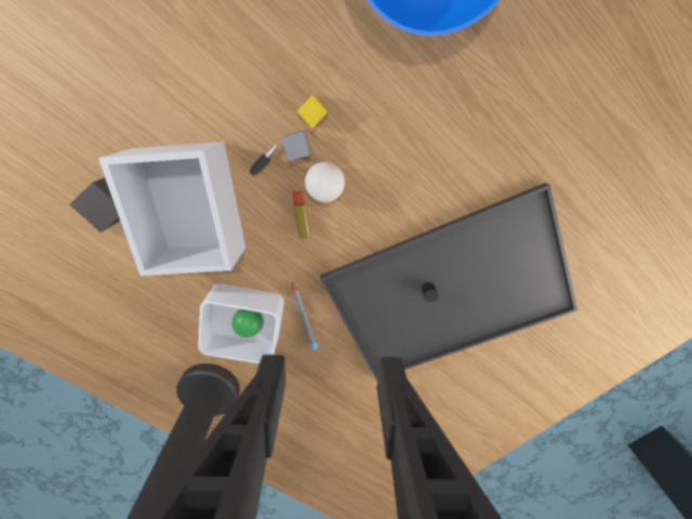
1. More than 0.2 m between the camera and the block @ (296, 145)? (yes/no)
yes
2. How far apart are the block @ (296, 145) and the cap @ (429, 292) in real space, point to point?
0.237 m
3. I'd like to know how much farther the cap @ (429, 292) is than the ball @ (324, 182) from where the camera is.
0.078 m
